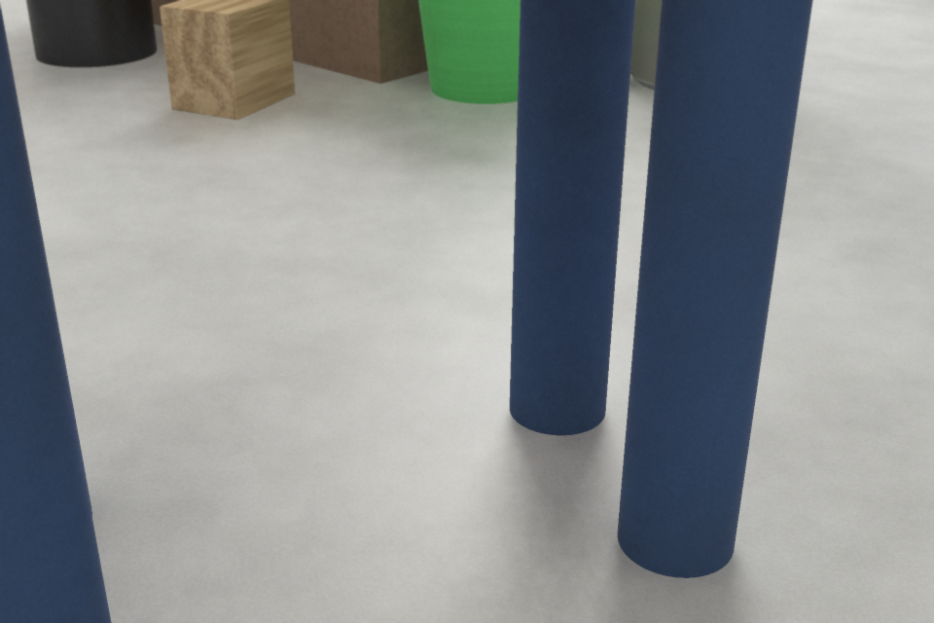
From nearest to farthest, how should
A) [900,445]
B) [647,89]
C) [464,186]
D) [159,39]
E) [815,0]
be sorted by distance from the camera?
1. [900,445]
2. [464,186]
3. [647,89]
4. [159,39]
5. [815,0]

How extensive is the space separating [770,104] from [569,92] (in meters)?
0.068

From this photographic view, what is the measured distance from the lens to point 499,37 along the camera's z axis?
57.8 cm

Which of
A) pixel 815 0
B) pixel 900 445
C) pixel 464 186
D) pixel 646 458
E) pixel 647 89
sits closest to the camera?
pixel 646 458

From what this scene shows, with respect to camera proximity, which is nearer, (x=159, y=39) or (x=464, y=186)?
(x=464, y=186)

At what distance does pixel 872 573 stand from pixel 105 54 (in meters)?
0.550

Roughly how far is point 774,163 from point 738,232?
0.015 metres

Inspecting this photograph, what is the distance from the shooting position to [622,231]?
442mm

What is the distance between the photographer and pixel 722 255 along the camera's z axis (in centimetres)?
22.0

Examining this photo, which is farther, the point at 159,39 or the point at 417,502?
the point at 159,39

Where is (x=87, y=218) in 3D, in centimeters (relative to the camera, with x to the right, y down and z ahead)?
(-15.4, -3.8, 45.0)

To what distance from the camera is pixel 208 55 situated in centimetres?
56.0

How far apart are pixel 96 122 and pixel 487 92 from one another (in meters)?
0.203

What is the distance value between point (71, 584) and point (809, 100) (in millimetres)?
511

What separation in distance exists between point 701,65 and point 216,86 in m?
0.405

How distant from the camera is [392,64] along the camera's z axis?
63.5 cm

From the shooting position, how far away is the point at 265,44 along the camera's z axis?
0.578m

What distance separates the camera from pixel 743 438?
9.66 inches

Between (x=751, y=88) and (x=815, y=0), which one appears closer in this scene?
(x=751, y=88)

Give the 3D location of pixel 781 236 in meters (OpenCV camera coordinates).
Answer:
(0.124, -0.030, 0.438)

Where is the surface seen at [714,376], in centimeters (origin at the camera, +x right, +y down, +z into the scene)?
(5.2, 1.4, 23.3)

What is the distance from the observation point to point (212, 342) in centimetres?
35.7

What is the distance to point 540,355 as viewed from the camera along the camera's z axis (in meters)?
0.300
